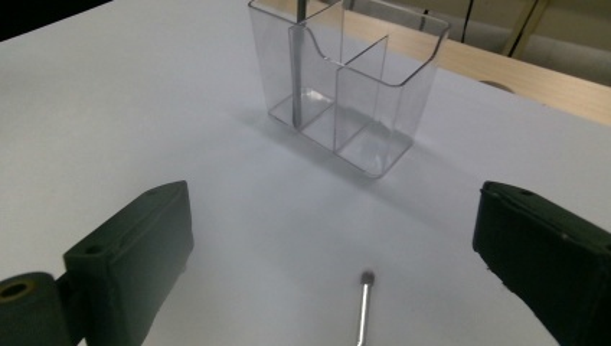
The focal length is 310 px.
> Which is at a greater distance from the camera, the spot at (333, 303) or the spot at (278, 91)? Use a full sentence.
Seen from the camera, of the spot at (333, 303) and the spot at (278, 91) the further one is the spot at (278, 91).
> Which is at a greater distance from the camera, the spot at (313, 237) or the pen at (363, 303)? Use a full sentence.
Seen from the camera, of the spot at (313, 237) and the pen at (363, 303) the further one is the spot at (313, 237).
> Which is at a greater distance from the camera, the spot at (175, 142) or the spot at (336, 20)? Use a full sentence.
Seen from the camera, of the spot at (175, 142) and the spot at (336, 20) the further one is the spot at (175, 142).
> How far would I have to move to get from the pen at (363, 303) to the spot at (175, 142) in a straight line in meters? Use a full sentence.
The distance of the pen at (363, 303) from the spot at (175, 142) is about 0.206 meters.
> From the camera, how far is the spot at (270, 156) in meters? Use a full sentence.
The depth of the spot at (270, 156) is 0.261 meters.
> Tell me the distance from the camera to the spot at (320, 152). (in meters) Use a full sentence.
The distance between the lens and the spot at (320, 152) is 0.262 meters.
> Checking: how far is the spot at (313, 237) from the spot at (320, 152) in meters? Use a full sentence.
distance from the spot at (313, 237) to the spot at (320, 152) is roughly 0.079 meters
